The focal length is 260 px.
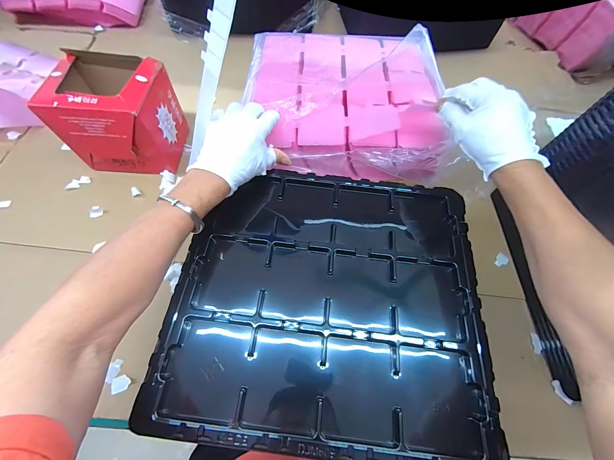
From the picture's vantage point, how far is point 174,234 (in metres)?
0.28

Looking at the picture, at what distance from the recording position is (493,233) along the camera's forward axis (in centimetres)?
46.0

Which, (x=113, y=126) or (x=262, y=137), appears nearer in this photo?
(x=262, y=137)

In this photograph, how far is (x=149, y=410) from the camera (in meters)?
0.26

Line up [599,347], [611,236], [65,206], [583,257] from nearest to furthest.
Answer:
[599,347]
[583,257]
[611,236]
[65,206]

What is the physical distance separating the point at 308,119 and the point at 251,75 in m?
0.15

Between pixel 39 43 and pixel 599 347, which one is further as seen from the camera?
pixel 39 43

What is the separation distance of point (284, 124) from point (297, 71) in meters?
0.14

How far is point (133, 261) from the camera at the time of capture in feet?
0.82

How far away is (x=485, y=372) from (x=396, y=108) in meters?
0.39

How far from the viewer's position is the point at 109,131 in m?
0.39

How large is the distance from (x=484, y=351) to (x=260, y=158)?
0.36 meters

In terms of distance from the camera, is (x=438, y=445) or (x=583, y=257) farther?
(x=438, y=445)

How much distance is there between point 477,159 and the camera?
310mm

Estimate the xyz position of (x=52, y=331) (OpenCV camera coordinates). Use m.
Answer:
(-0.194, 0.077, 0.200)

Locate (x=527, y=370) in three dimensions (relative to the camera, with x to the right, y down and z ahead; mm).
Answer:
(306, 195, 365)

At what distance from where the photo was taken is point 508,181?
0.28 m

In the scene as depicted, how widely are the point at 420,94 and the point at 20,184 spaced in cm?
71.8

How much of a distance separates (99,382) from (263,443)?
158 millimetres

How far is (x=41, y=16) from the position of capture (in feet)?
2.13

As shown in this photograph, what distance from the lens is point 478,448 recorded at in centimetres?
26.1

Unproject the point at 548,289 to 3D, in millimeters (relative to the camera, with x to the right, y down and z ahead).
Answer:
(224, 55, 244)

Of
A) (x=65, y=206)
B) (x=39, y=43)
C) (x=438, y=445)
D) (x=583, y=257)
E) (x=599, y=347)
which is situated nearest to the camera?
(x=599, y=347)
